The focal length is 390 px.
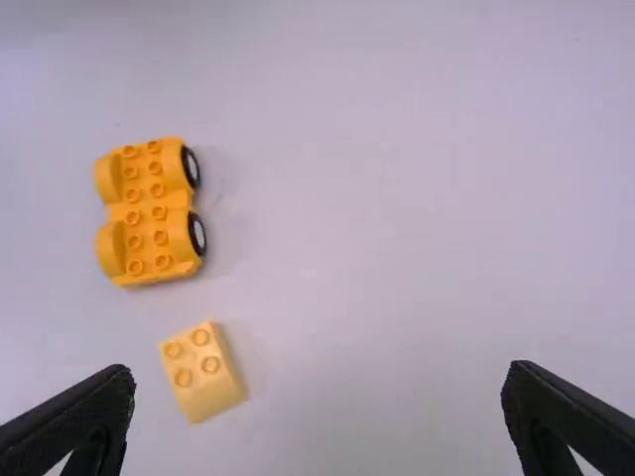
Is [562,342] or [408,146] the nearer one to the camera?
[562,342]

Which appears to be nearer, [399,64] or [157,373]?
[157,373]

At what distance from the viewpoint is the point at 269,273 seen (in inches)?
9.68

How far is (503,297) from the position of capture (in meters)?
0.234

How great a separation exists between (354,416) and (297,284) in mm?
83

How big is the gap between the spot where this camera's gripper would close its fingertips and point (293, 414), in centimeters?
14.1

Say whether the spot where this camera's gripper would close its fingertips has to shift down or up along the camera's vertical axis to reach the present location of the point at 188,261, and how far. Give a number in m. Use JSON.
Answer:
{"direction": "up", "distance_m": 0.024}

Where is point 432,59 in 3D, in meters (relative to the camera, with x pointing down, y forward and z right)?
(-0.137, 0.290, 0.085)

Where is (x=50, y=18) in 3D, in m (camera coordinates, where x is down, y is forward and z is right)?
(-0.188, 0.322, -0.225)

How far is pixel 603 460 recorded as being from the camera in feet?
0.209

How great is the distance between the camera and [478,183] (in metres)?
0.258

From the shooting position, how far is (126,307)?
0.799 feet

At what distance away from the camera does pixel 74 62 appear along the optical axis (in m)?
0.307

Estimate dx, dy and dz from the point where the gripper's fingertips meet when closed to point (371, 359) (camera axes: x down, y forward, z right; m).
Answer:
(0.033, 0.132, 0.030)

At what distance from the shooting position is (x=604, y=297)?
0.231m

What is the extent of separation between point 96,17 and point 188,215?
0.221 metres

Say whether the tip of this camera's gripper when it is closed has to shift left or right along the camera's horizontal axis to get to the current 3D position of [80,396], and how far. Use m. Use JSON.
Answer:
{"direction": "left", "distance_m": 0.047}

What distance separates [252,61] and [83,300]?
8.21 inches

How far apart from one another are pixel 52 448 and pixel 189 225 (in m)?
0.169

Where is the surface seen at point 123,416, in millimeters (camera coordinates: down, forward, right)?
(41, 91, -46)

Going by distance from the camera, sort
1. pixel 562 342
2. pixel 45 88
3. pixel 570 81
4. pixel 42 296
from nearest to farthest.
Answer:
pixel 562 342, pixel 42 296, pixel 570 81, pixel 45 88

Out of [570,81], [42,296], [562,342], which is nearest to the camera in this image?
[562,342]

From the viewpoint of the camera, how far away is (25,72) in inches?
12.05

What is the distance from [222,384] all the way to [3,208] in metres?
0.206

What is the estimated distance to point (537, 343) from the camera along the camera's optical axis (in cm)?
22.5

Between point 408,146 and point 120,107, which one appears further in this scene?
point 120,107

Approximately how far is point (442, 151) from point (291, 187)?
4.18 inches
